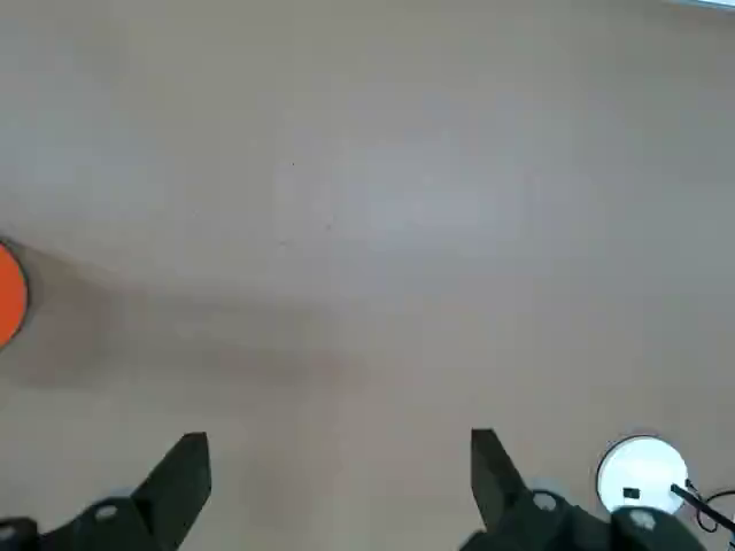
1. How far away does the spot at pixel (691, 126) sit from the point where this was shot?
about 637 mm
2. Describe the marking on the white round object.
It has a small dark rectangular mark near its lower edge.
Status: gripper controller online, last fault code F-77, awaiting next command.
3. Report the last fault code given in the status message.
The last fault code is F-77.
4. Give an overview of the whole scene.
A mostly bare, pale grey-beige surface fills the view, with soft reflections and a shadow on it. An orange rounded object is cut off at the left edge, and a white round object sits at the lower right near a dark cable. Two black gripper fingers reach in from the bottom.
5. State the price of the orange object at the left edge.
Can't tell from the photo.
